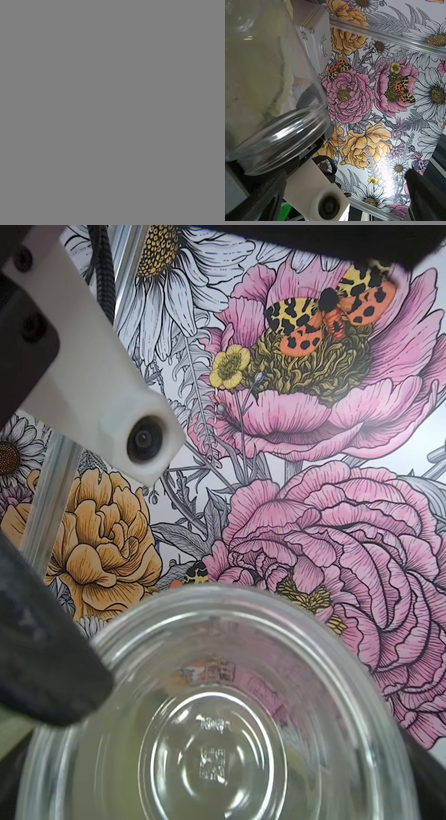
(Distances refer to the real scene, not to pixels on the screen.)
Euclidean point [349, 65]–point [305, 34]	34 cm
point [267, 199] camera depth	8 cm
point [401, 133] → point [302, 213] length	80 cm
